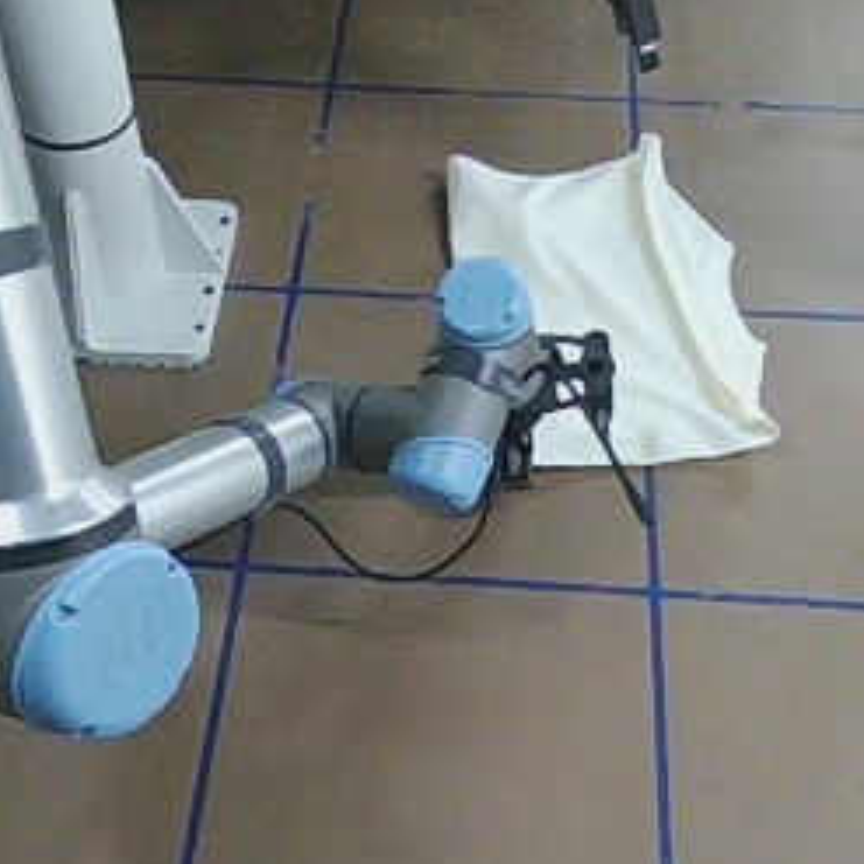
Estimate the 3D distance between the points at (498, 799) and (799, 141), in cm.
101.4
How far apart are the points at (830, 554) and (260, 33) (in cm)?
109.4
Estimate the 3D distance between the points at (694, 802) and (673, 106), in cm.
101.0
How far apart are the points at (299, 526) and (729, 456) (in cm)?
44.5
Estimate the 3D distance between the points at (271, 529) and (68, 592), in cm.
59.7
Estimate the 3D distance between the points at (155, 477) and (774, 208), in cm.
98.1
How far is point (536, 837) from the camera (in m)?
1.089
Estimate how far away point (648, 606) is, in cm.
122.4
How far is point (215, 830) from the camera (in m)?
1.092
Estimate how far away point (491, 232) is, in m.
1.499
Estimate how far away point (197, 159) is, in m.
1.623
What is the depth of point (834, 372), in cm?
140.7
